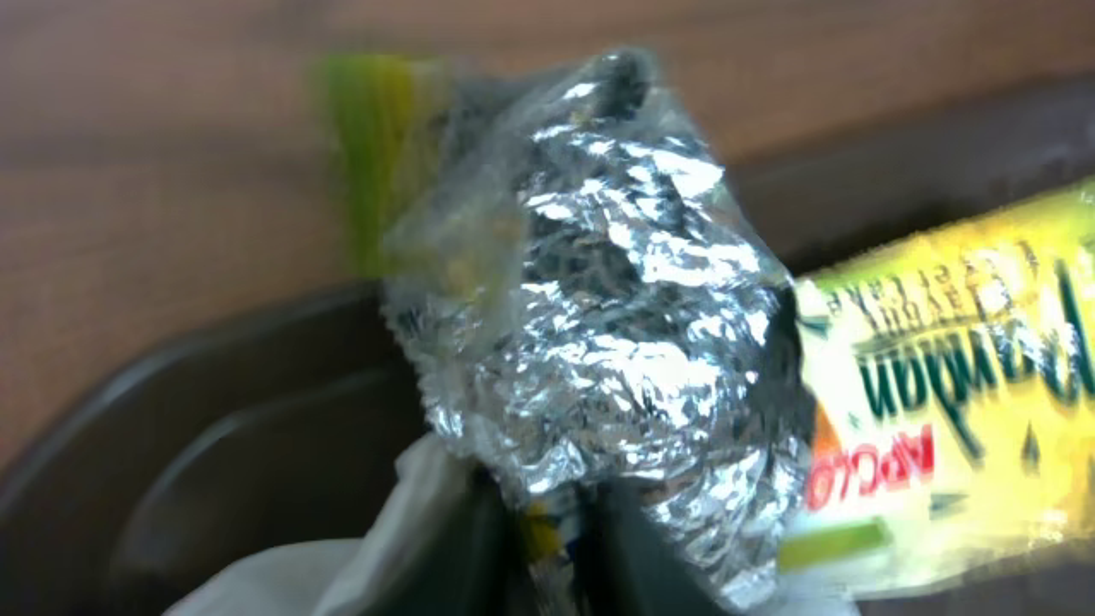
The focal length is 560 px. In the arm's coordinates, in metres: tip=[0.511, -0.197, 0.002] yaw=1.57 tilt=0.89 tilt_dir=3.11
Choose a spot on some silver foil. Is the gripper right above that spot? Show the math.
Silver foil: pixel (591, 307)
Going straight down, the gripper lands at: (546, 505)
Error right in the picture ≈ 0.008 m
Error up in the picture ≈ 0.034 m
Picture right, in the arm's axes = (cos(yaw), sin(yaw)) = (cos(1.57), sin(1.57)) = (0.001, 1.000)
Picture up, in the arm's axes = (-sin(yaw), cos(yaw)) = (-1.000, 0.001)
Move = error right × picture right + error up × picture up = 0.008 × (0.001, 1.000) + 0.034 × (-1.000, 0.001) = (-0.034, 0.008) m
Target = tip + move = (0.511, -0.197) + (-0.034, 0.008) = (0.477, -0.189) m
Length of the move = √((-0.034)² + 0.008²) = 0.035 m
Lined up (within 0.02 m)? 0.035 ≥ 0.02, so no
